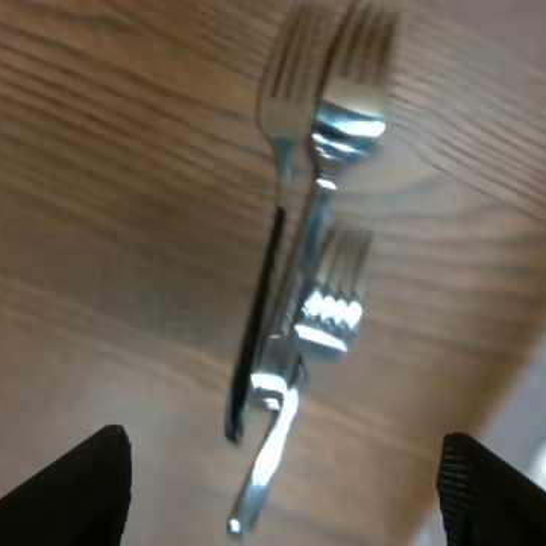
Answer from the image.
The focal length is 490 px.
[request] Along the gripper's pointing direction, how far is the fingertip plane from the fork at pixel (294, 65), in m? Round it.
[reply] Around 0.15 meters to go.
